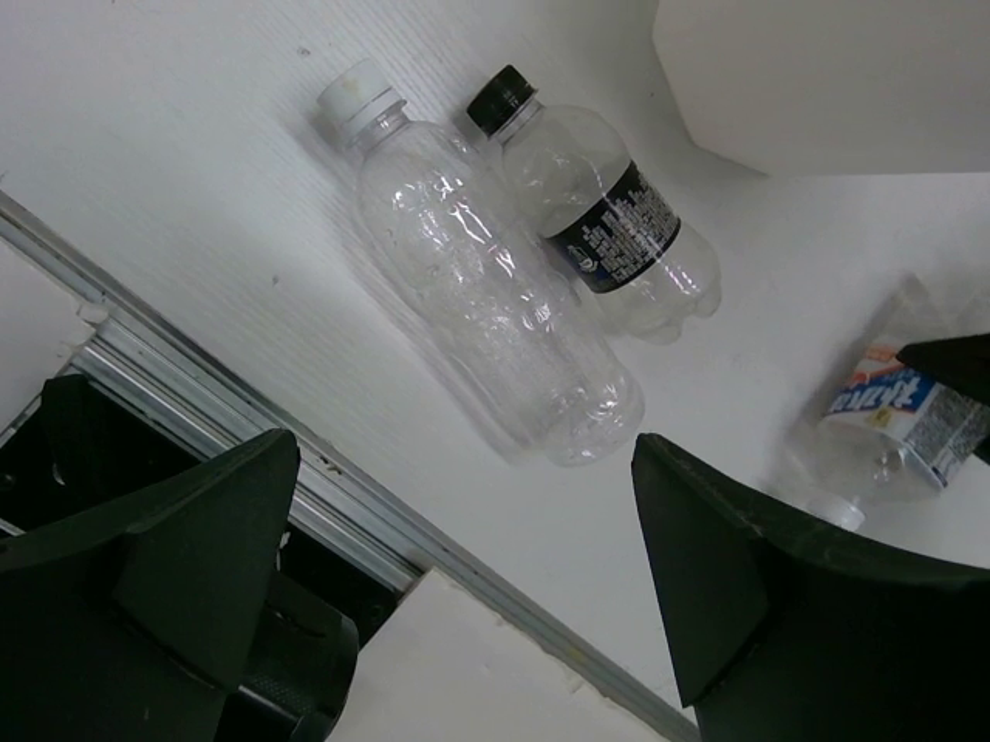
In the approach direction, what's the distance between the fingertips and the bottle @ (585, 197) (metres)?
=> 0.159 metres
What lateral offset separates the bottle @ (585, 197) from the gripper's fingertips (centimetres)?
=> right: 5.1 centimetres
